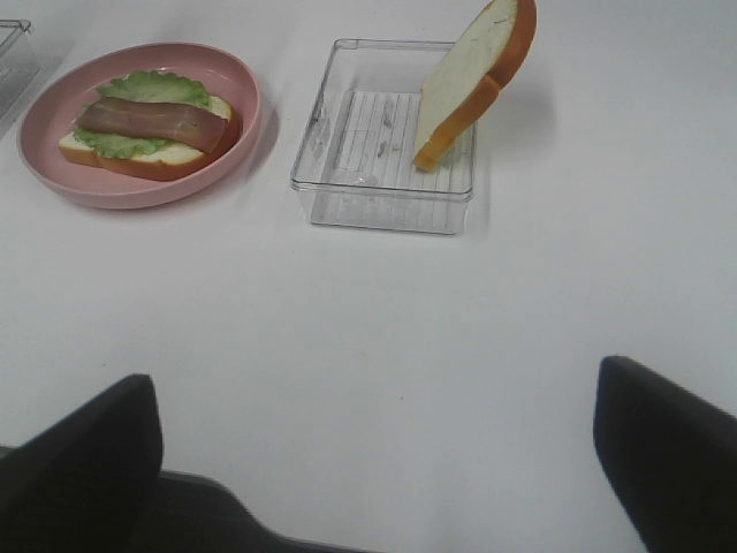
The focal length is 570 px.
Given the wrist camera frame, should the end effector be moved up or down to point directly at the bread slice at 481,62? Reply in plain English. In the picture, up.
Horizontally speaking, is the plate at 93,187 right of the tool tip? No.
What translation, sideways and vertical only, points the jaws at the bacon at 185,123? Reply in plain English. Move 0.141 m to the left and 0.004 m up.
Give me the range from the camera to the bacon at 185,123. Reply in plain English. 0.472 m from the camera.
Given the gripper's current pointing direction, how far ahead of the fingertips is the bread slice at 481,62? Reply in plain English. Roughly 0.338 m.
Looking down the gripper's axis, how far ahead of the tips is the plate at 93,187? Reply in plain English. Approx. 0.371 m.
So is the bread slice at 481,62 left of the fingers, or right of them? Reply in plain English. Easy: right.
